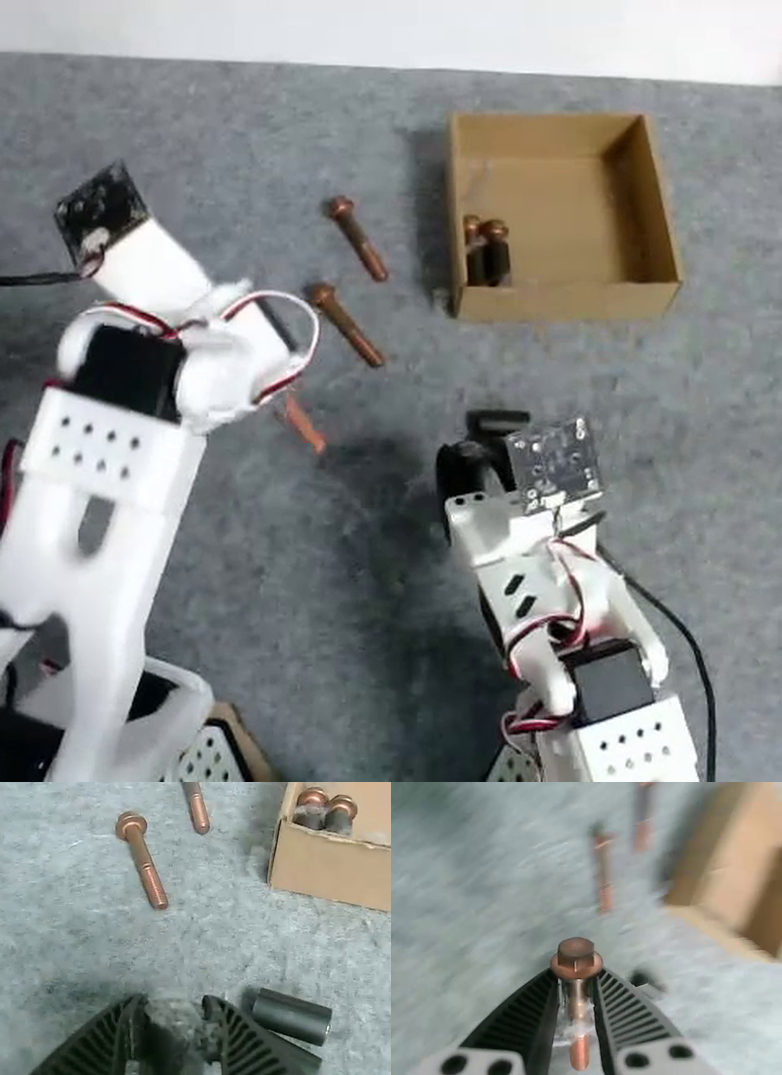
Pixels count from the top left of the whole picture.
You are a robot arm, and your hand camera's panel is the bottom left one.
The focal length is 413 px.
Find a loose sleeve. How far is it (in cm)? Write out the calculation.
Pixel: (292, 1016)
Edge pixels: (242, 1002), (329, 1028)
Span in pixels = sqrt((329 - 242)**2 + (1028 - 1002)**2) = 91 px
Physical span ~ 4.1 cm
Distance = focal length * physical span / span in pixels = 413 * 4.1 / 91 = 18.6 cm
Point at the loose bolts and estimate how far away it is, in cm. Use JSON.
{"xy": [143, 859], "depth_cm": 24.6}
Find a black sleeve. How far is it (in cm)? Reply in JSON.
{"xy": [168, 1070], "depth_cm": 10.5}
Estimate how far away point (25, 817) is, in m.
0.284
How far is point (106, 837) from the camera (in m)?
0.272
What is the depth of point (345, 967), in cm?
21.0
